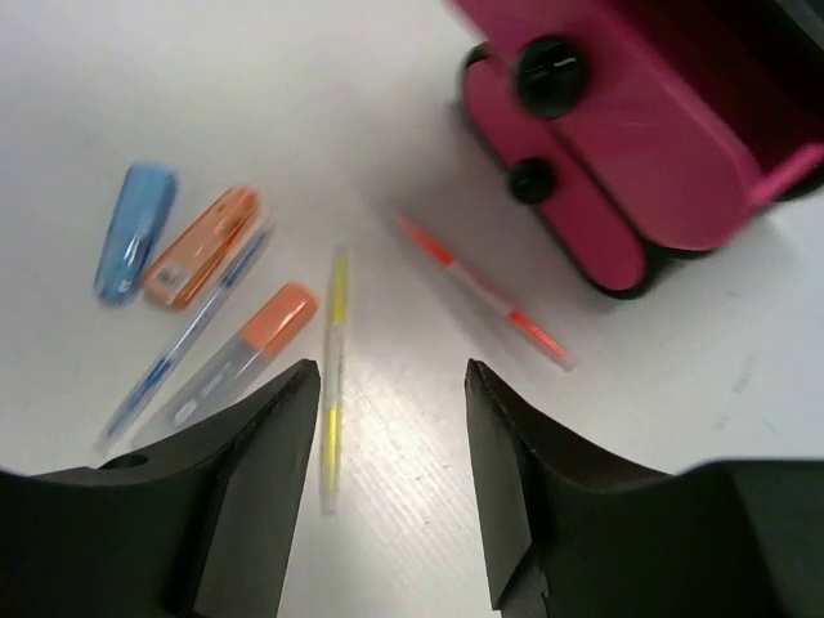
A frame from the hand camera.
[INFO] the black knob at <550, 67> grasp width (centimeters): 2.8
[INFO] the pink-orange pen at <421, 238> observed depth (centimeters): 32.6
